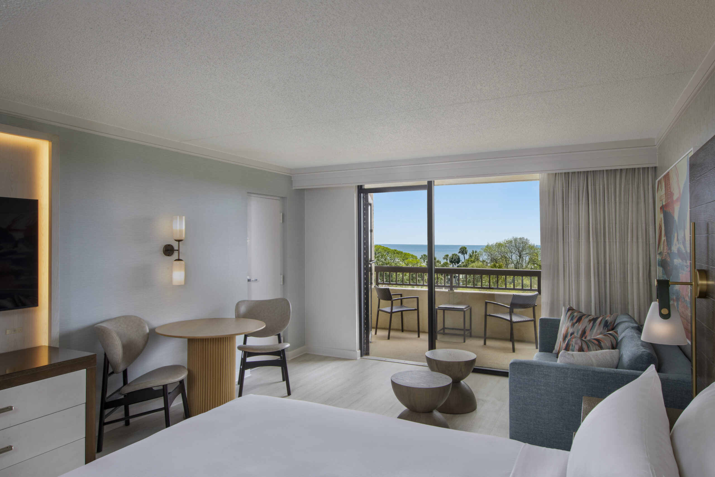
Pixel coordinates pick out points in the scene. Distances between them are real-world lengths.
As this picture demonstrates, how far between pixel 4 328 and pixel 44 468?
0.93 meters

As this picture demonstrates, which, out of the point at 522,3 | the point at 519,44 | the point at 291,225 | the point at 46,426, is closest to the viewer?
the point at 522,3

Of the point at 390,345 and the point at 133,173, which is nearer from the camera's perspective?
the point at 133,173

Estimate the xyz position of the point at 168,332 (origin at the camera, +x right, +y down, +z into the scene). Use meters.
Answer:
(-1.50, 0.75, 3.39)

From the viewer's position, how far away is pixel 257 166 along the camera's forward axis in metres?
4.93

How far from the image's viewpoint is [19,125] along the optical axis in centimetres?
288

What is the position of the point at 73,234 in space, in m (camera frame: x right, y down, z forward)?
(-2.09, -0.03, 3.14)

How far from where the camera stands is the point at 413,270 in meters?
5.31

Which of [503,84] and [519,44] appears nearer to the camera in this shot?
[519,44]

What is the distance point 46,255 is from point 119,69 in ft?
4.73

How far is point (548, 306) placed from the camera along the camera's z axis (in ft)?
14.7

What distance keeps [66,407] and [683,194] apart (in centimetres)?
403

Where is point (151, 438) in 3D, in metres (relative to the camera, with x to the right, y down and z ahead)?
(-0.92, 0.89, 1.91)

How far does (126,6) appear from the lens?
5.49ft

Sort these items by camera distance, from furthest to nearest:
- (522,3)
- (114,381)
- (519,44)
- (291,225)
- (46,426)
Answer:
(291,225), (114,381), (46,426), (519,44), (522,3)

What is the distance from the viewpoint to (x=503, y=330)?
4840mm

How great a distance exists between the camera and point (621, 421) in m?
1.35

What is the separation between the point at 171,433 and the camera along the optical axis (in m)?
1.96

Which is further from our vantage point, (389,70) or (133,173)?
(133,173)

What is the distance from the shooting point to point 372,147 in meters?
4.28

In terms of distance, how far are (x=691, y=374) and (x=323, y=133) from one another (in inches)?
117

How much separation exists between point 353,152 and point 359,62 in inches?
91.8

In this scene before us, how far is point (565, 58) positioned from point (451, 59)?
22.9 inches
